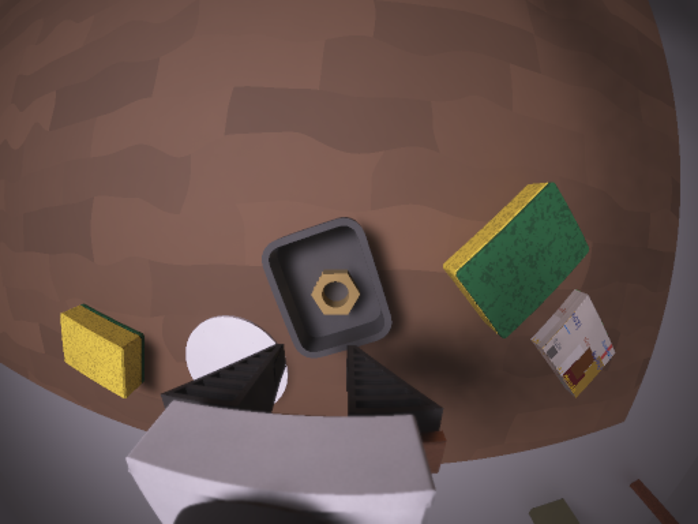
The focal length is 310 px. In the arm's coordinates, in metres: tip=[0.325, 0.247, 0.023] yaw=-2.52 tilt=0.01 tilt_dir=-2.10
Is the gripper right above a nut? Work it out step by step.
Nut: pixel (333, 304)
Going straight down, the gripper lands at: (324, 310)
Offset right in the picture ≈ 0.007 m
Offset up in the picture ≈ 0.003 m
Picture right, in the arm's axes = (cos(yaw), sin(yaw)) = (cos(-2.52), sin(-2.52)) = (-0.813, -0.582)
Picture up, in the arm's axes = (-sin(yaw), cos(yaw)) = (0.582, -0.813)
Move = offset right × picture right + offset up × picture up = 0.007 × (-0.813, -0.582) + 0.003 × (0.582, -0.813) = (-0.004, -0.007) m
New position = tip + move = (0.325, 0.247) + (-0.004, -0.007) = (0.321, 0.240) m
Length of the move = √((-0.004)² + (-0.007)²) = 0.008 m
Lined up (within 0.02 m)? 0.008 < 0.02, so yes
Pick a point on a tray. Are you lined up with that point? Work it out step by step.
Tray: pixel (301, 276)
Going straight down, the gripper lands at: (324, 310)
Offset right in the picture ≈ -0.019 m
Offset up in the picture ≈ 0.023 m
Picture right, in the arm's axes = (cos(yaw), sin(yaw)) = (cos(-2.52), sin(-2.52)) = (-0.813, -0.582)
Picture up, in the arm's axes = (-sin(yaw), cos(yaw)) = (0.582, -0.813)
Move = offset right × picture right + offset up × picture up = -0.019 × (-0.813, -0.582) + 0.023 × (0.582, -0.813) = (0.029, -0.008) m
New position = tip + move = (0.325, 0.247) + (0.029, -0.008) = (0.354, 0.239) m
Length of the move = √(0.029² + (-0.008)²) = 0.030 m
Lined up (within 0.02 m)? 0.030 ≥ 0.02, so no
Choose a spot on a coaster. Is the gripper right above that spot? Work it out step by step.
Coaster: pixel (226, 345)
Going straight down, the gripper lands at: (324, 310)
Offset right in the picture ≈ -0.091 m
Offset up in the picture ≈ -0.042 m
Picture right, in the arm's axes = (cos(yaw), sin(yaw)) = (cos(-2.52), sin(-2.52)) = (-0.813, -0.582)
Picture up, in the arm's axes = (-sin(yaw), cos(yaw)) = (0.582, -0.813)
Move = offset right × picture right + offset up × picture up = -0.091 × (-0.813, -0.582) + (-0.042) × (0.582, -0.813) = (0.050, 0.087) m
New position = tip + move = (0.325, 0.247) + (0.050, 0.087) = (0.375, 0.334) m
Length of the move = √(0.050² + 0.087²) = 0.100 m
Lined up (within 0.02 m)? 0.100 ≥ 0.02, so no
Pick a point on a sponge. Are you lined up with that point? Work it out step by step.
Sponge: pixel (518, 257)
Going straight down, the gripper lands at: (324, 310)
Offset right in the picture ≈ 0.146 m
Offset up in the picture ≈ 0.044 m
Picture right, in the arm's axes = (cos(yaw), sin(yaw)) = (cos(-2.52), sin(-2.52)) = (-0.813, -0.582)
Picture up, in the arm's axes = (-sin(yaw), cos(yaw)) = (0.582, -0.813)
Move = offset right × picture right + offset up × picture up = 0.146 × (-0.813, -0.582) + 0.044 × (0.582, -0.813) = (-0.093, -0.121) m
New position = tip + move = (0.325, 0.247) + (-0.093, -0.121) = (0.232, 0.126) m
Length of the move = √((-0.093)² + (-0.121)²) = 0.153 m
Lined up (within 0.02 m)? 0.153 ≥ 0.02, so no
